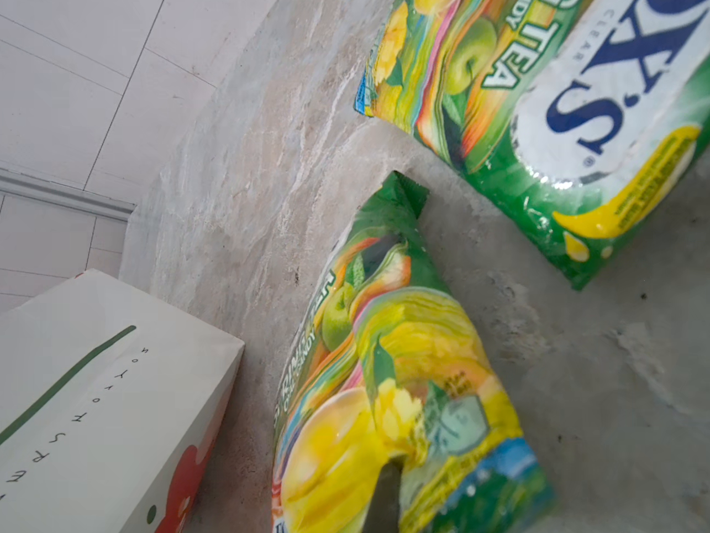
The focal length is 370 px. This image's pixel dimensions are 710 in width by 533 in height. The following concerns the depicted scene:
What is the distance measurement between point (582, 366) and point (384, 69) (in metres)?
0.13

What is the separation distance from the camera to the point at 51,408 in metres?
0.20

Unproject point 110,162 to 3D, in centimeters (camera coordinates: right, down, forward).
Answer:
(-39.6, -16.1, 67.9)

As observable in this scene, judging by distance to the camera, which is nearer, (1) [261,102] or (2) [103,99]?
(1) [261,102]

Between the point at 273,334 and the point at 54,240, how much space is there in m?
0.69

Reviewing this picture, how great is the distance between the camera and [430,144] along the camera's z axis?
0.14 metres

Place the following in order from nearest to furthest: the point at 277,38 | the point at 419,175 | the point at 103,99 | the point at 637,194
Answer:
1. the point at 637,194
2. the point at 419,175
3. the point at 277,38
4. the point at 103,99

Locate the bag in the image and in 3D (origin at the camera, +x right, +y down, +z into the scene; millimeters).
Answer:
(64,402), at (-141, 62, 205)

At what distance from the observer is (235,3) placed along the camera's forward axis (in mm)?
393

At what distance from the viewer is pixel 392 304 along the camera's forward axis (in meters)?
0.12

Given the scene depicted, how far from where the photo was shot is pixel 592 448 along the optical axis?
3.88 inches

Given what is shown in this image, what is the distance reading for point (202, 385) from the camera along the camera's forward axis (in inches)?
9.57

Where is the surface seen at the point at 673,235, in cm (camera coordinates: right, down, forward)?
(8.9, -0.8, 9.2)

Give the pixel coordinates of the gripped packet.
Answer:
[392, 402]

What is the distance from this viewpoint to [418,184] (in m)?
0.17

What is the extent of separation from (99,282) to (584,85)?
30.3 cm

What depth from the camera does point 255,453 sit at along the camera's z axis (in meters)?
0.25

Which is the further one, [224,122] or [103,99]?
[103,99]

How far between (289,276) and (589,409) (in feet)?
0.63
